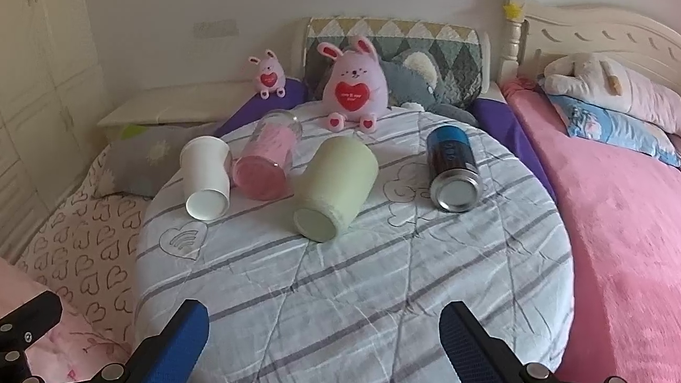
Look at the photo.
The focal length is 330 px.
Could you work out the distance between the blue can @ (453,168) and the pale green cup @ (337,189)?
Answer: Straight line: 134 mm.
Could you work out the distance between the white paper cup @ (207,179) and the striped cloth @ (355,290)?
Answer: Straight line: 211 mm.
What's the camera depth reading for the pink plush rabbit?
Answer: It's about 509 mm away.
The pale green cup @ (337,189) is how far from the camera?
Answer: The pale green cup @ (337,189) sits about 331 mm away.
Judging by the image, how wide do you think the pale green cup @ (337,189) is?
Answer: I'd estimate 73 mm.
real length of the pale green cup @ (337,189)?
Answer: Roughly 125 mm at its longest.
